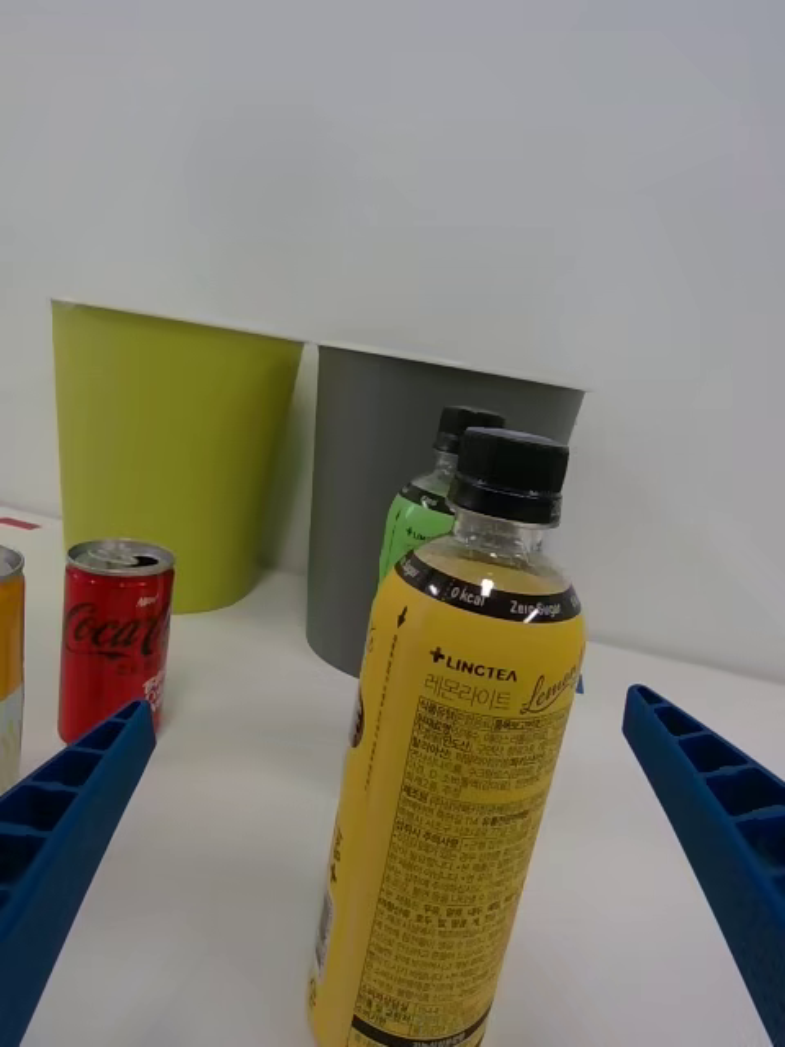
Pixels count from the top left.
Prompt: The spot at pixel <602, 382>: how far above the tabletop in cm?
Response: 23.6 centimeters

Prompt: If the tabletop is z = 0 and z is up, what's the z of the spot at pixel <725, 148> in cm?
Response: 42.4 centimeters

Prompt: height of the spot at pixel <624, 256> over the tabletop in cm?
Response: 33.8 centimeters

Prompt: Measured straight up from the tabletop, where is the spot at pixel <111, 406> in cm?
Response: 15.8 centimeters

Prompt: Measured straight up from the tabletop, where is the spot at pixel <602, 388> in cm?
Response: 23.1 centimeters

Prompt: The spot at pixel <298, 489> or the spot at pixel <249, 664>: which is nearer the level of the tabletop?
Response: the spot at pixel <249, 664>

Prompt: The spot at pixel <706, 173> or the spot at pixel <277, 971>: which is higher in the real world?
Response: the spot at pixel <706, 173>

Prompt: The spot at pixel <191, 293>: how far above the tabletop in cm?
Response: 25.1 centimeters

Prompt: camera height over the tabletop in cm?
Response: 22.5 centimeters

